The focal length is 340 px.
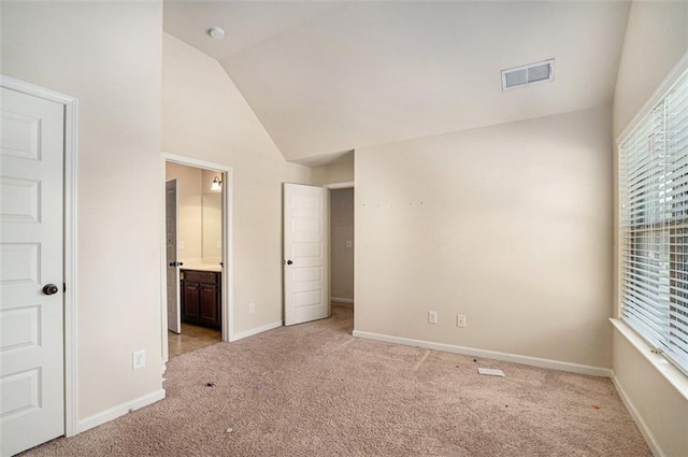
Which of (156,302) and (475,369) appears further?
(475,369)

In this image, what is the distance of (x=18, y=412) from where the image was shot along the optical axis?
1.95m

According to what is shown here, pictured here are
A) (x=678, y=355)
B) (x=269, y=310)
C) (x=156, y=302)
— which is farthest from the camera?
(x=269, y=310)

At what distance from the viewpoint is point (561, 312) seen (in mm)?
3139

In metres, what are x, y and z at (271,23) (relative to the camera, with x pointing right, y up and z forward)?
(-0.62, 1.74, 2.89)

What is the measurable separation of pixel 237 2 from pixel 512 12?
206cm

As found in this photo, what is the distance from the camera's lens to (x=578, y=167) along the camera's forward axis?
306 centimetres

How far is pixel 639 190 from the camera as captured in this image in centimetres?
243

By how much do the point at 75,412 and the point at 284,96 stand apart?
128 inches

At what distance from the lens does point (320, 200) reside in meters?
5.14

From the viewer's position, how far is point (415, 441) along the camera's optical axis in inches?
81.9

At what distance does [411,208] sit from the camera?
12.7ft

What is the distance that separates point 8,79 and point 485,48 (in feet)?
10.5

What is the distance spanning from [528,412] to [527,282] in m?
1.26

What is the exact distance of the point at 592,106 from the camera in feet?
9.82

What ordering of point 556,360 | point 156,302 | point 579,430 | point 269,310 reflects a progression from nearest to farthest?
point 579,430 → point 156,302 → point 556,360 → point 269,310

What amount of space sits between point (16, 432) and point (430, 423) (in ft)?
8.10

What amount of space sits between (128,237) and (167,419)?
1.30m

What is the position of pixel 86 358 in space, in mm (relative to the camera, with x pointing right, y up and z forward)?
(-1677, -847, 2221)

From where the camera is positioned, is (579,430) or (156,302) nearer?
(579,430)

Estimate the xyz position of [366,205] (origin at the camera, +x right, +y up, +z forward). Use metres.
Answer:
(0.27, 0.28, 4.20)

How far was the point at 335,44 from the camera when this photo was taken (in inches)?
119

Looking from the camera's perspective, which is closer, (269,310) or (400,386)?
(400,386)
